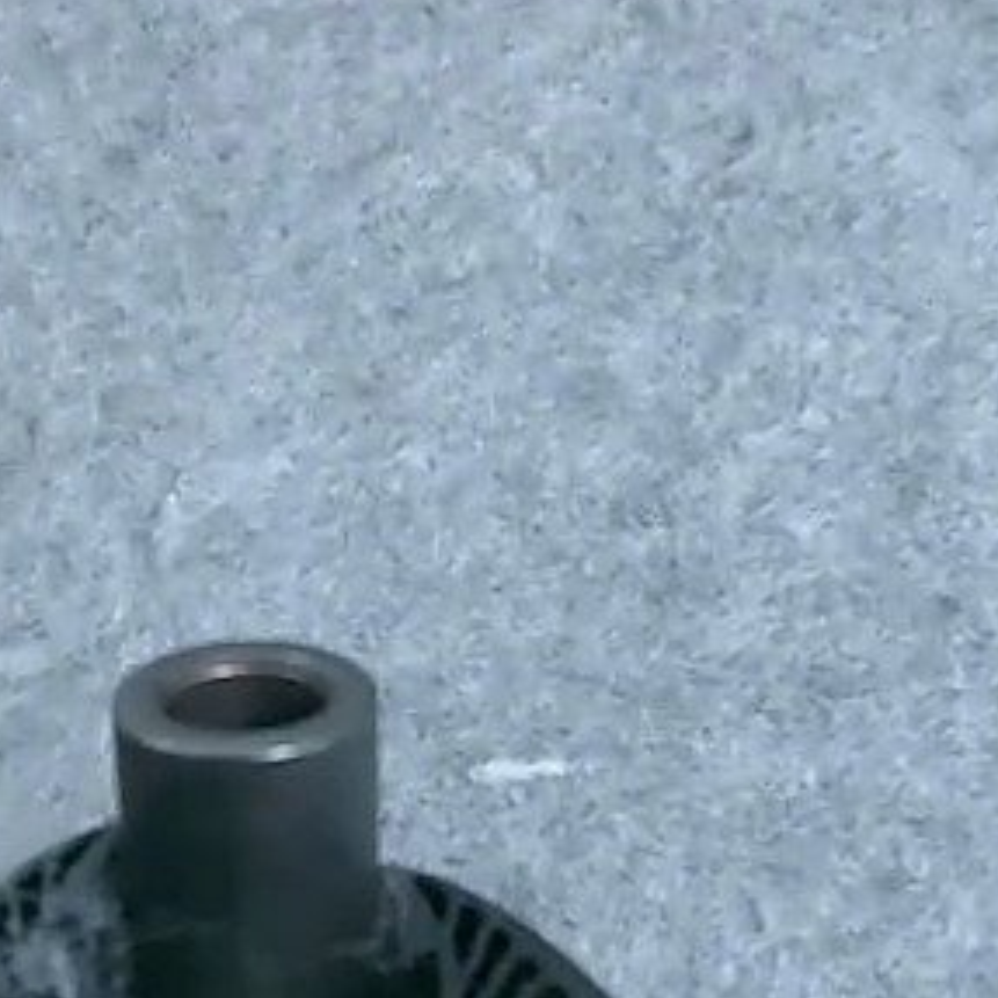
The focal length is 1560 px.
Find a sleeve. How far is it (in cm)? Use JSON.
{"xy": [241, 867], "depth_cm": 10.7}
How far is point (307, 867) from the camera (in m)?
0.11
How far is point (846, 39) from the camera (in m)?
0.25
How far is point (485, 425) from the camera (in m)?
0.24
